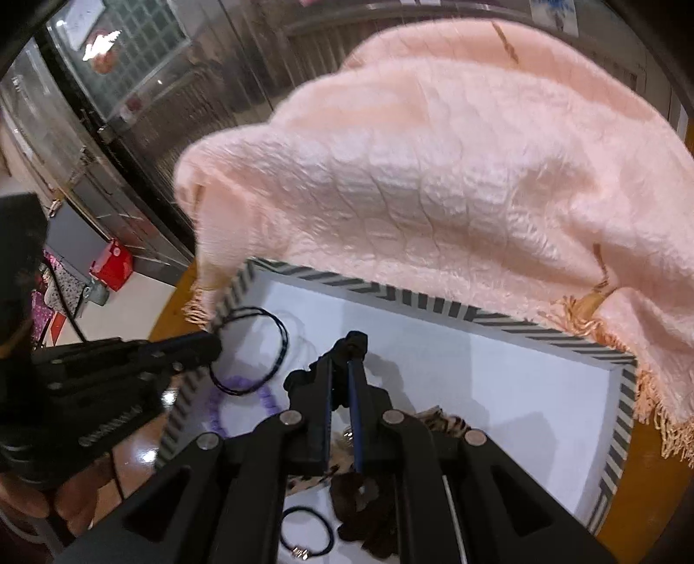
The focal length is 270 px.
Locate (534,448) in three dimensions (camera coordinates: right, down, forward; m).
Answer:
(0.136, 0.104, 0.121)

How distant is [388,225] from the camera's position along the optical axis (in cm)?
18.7

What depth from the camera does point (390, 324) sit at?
194mm

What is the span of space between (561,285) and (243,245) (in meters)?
0.269

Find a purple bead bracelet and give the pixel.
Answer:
(243, 399)

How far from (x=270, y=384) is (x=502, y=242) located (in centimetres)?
19.6

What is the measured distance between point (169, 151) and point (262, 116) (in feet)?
1.449

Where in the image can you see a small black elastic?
[306,538]

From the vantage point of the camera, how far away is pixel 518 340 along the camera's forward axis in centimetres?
15.1

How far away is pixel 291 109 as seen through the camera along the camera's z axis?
0.189 m

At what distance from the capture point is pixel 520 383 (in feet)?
0.476

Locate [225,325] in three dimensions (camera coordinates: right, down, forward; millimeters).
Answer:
(-92, 24, 208)

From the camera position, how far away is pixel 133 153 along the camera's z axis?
0.697 metres

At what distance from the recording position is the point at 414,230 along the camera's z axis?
181 millimetres

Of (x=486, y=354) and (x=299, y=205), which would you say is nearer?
(x=486, y=354)

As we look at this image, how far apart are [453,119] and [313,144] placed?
98mm

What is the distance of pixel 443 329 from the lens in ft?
0.589

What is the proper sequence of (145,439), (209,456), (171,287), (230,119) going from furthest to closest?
(171,287) → (230,119) → (145,439) → (209,456)

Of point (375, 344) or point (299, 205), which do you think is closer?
point (375, 344)
